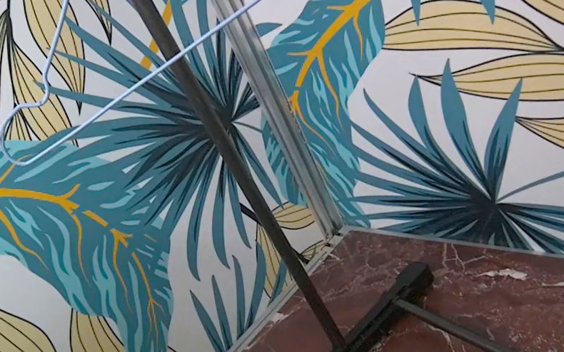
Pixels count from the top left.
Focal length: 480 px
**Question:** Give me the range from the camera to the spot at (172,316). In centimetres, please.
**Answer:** 74.4 cm

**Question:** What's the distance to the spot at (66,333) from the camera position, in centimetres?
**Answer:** 63.6 cm

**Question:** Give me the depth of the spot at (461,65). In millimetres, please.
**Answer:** 608 mm

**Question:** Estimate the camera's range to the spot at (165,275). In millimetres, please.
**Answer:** 734 mm

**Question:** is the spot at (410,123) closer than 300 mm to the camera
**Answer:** no

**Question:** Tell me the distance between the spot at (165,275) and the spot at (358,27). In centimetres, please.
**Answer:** 43.4 cm

